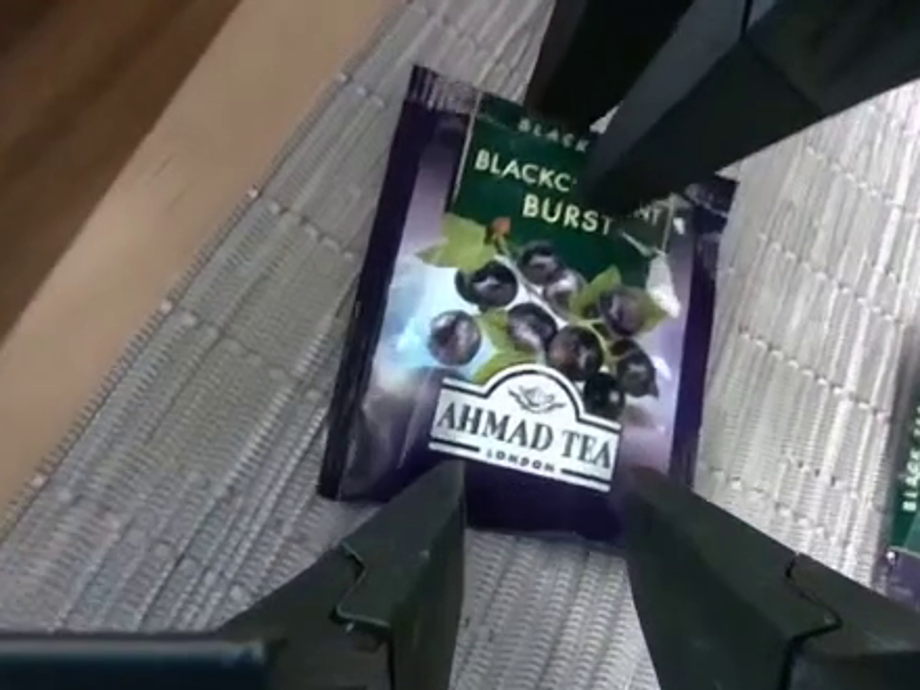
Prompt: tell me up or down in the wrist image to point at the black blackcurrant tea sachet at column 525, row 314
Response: up

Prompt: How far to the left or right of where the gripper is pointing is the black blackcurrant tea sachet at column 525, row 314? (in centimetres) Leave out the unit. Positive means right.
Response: -0.5

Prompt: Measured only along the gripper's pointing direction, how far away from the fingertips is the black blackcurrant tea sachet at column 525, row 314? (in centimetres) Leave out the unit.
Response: 0.9

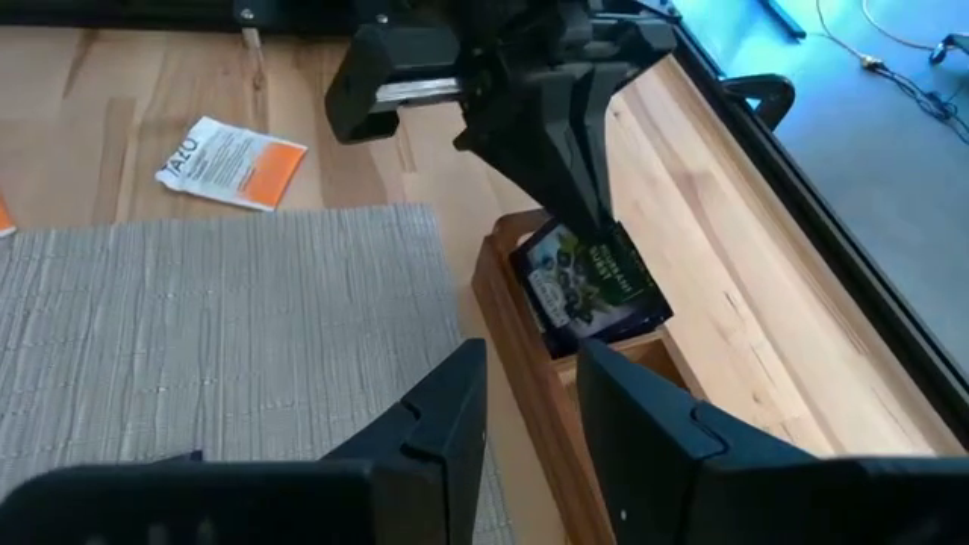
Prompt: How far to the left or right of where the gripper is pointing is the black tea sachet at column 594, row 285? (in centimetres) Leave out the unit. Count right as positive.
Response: 4.1

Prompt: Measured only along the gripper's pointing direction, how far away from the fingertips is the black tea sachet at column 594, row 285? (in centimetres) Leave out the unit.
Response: 14.5

